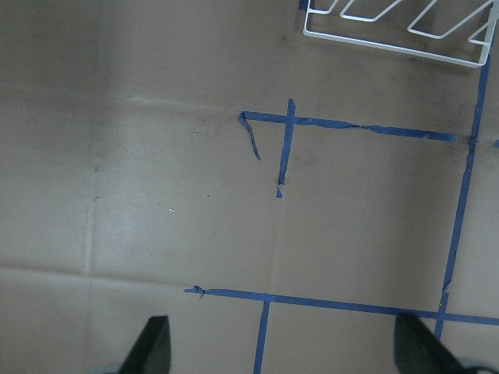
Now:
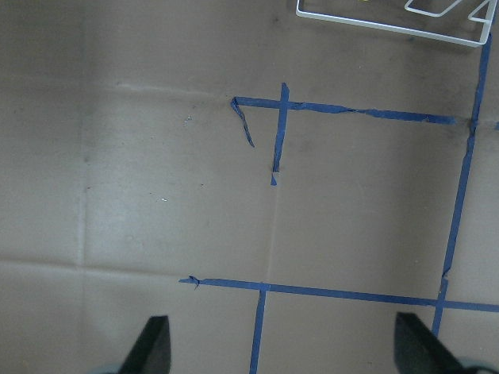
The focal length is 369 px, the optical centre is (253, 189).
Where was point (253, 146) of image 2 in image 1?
[259, 159]
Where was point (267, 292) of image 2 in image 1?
[271, 303]
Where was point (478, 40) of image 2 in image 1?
[478, 61]
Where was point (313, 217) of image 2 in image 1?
[317, 229]
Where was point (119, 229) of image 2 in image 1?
[126, 238]
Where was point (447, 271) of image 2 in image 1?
[448, 284]
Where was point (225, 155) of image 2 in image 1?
[232, 167]
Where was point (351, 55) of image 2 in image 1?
[356, 73]
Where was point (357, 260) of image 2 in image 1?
[360, 272]
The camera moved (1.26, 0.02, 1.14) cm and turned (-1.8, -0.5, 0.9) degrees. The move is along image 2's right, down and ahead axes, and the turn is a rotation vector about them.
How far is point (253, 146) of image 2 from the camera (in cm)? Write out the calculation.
In image 1: (259, 159)
Lens distortion: small
Without the rotation = (259, 159) rotated by (1.8, 0.5, -0.9) degrees = (262, 147)
Disparity in x = 262 - 253 = 9 px, too small to triangulate
Depth by eye ≈ 46.8 cm
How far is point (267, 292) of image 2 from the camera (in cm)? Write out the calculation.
In image 1: (271, 303)
Lens distortion: small
Without the rotation = (271, 303) rotated by (1.8, 0.5, -0.9) degrees = (276, 290)
Disparity in x = 276 - 267 = 9 px, too small to triangulate
Depth by eye ≈ 49.9 cm
